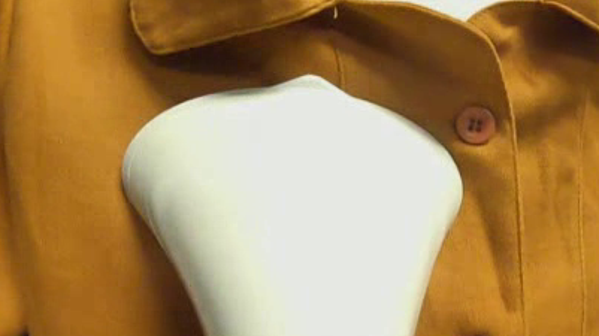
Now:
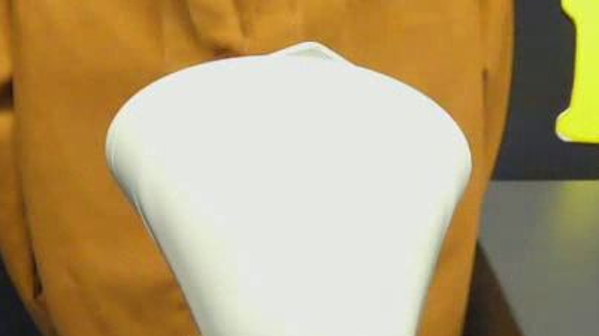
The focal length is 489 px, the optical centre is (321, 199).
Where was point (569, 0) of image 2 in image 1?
out of view
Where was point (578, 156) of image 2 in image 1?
out of view
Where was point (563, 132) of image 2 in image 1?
out of view
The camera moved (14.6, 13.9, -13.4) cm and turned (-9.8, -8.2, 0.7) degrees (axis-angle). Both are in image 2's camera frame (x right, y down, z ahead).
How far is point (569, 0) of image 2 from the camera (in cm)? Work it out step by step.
In image 1: out of view, so can't triangulate
Estimated depth ≈ 67.8 cm
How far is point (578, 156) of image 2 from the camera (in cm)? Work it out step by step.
In image 1: out of view, so can't triangulate
Estimated depth ≈ 80.3 cm
